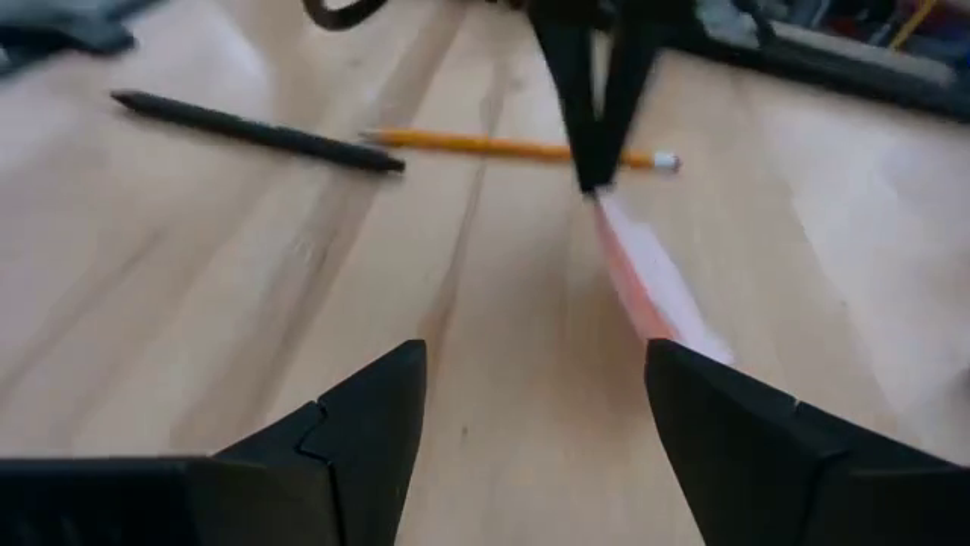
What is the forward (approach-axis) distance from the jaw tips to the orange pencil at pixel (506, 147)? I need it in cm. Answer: roughly 18.6 cm
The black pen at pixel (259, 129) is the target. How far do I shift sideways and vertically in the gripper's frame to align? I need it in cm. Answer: left 12.1 cm, up 3.9 cm
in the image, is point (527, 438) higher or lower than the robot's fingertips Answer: lower
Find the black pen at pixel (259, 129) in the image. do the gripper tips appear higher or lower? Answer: lower
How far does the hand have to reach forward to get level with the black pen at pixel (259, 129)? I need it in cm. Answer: roughly 15.0 cm
